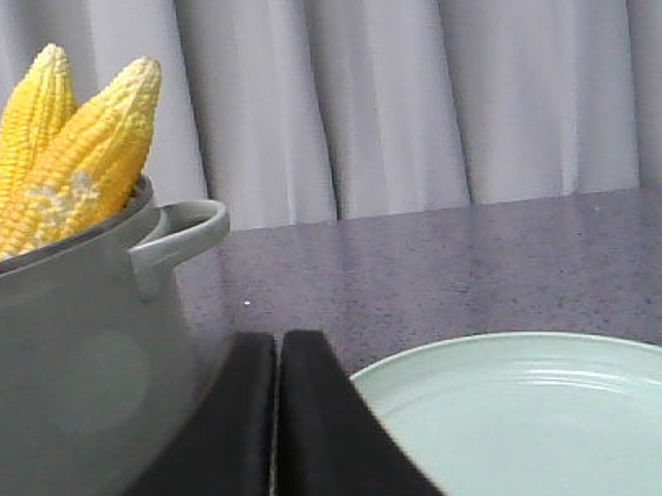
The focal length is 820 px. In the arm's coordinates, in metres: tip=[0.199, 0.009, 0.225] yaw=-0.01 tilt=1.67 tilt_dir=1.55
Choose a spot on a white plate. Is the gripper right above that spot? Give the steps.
White plate: at (631, 467)
Spot straight below the gripper: below the picture
Gap right in the picture ≈ 0.131 m
Gap up in the picture ≈ 0.188 m
Picture right, in the arm's axes = (cos(yaw), sin(yaw)) = (cos(-0.01), sin(-0.01)) = (1.000, -0.010)
Picture up, in the arm's axes = (-sin(yaw), cos(yaw)) = (0.010, 1.000)
Move = gap right × picture right + gap up × picture up = 0.131 × (1.000, -0.010) + 0.188 × (0.010, 1.000) = (0.133, 0.187) m
New position = tip + move = (0.199, 0.009) + (0.133, 0.187) = (0.332, 0.196) m
Distance to move = √(0.133² + 0.187²) = 0.229 m
Lined up (within 0.02 m)? 0.229 ≥ 0.02, so no
